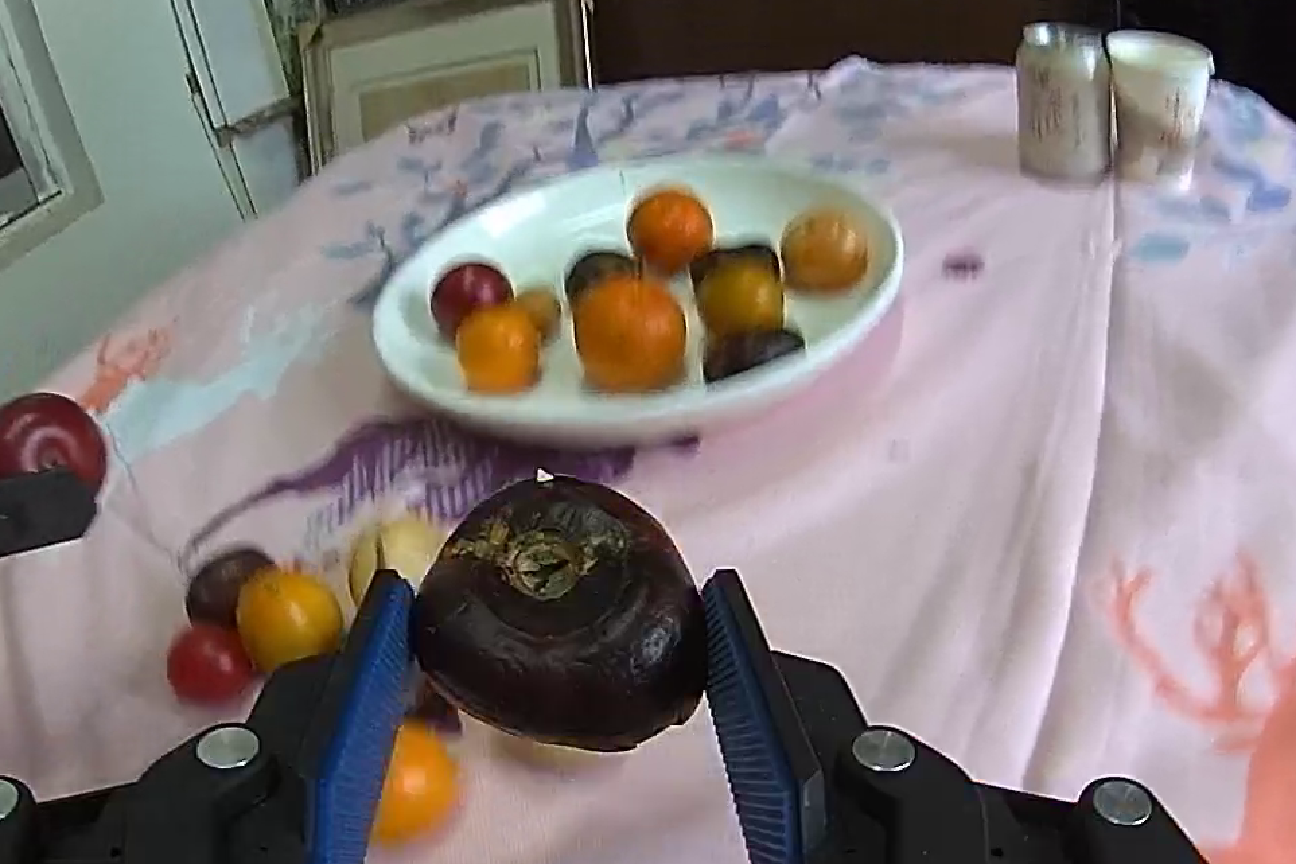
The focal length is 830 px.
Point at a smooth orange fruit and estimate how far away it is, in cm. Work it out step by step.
Pixel: (633, 331)
Edge pixels: (575, 335), (685, 335)
Size in the image = 685 − 575 = 110 px
Physical size ≈ 4.5 cm
Depth = focal length × physical size ÷ size in the image = 830 × 4.5 ÷ 110 = 34.0 cm
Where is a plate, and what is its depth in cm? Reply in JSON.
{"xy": [543, 228], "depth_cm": 48.4}
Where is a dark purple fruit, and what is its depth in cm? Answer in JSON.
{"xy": [557, 617], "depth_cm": 11.2}
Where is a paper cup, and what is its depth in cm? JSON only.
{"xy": [1163, 76], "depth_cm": 36.4}
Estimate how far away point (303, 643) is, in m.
0.25
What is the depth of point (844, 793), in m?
0.07
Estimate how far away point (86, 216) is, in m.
1.30
